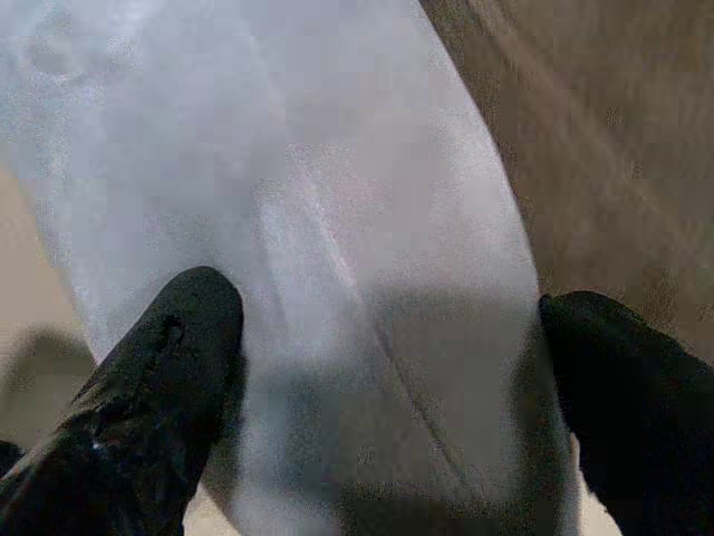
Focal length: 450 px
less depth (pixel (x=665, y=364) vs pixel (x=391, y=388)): pixel (x=665, y=364)
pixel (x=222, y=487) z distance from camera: 82 mm
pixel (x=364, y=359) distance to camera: 95 mm
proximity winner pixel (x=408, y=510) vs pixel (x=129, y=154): pixel (x=408, y=510)
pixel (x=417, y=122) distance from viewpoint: 95 mm
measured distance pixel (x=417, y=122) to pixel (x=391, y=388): 56 mm
